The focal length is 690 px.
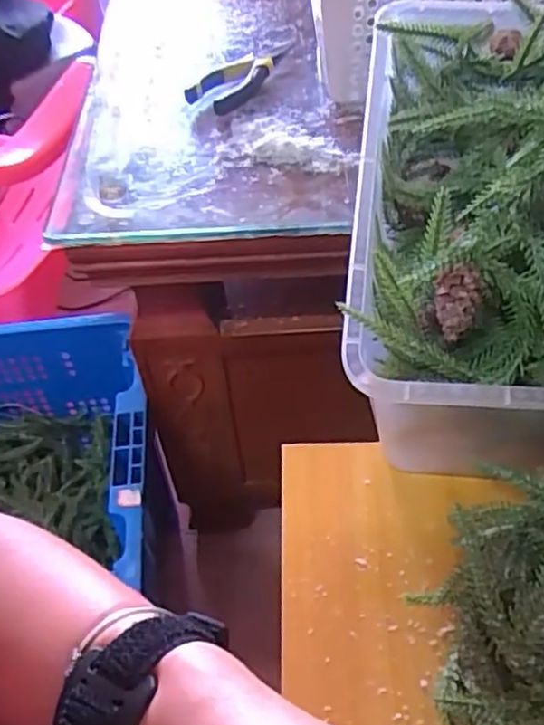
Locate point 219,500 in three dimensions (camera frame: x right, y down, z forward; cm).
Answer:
(-7.0, 18.9, 92.3)

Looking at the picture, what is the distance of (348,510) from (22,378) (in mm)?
610

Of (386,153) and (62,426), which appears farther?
(62,426)

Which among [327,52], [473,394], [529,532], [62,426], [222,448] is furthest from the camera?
[62,426]

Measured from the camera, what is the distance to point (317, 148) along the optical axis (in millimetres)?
621

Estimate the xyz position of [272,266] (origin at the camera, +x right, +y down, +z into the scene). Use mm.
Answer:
(1, -80, 594)

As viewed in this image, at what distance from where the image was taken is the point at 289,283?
0.677 metres

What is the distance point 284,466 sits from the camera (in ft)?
1.433

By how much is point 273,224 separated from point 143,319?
0.178 m

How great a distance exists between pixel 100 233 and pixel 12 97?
3.115 ft

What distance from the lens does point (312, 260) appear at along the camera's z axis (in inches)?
23.13

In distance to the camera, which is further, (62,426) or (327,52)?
(62,426)

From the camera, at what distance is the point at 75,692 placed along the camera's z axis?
0.218m

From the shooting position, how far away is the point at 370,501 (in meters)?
0.418

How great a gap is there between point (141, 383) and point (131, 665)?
575mm

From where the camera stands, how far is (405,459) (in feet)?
1.330

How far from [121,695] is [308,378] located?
53.6cm

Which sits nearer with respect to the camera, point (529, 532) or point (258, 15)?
point (529, 532)

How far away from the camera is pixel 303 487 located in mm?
427

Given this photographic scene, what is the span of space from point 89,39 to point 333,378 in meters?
1.072

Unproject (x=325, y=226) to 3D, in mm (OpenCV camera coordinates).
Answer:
(44, -108, 561)

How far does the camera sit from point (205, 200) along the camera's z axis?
1.918 feet

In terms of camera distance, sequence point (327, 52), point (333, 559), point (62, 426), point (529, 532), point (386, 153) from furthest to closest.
point (62, 426) → point (327, 52) → point (386, 153) → point (333, 559) → point (529, 532)
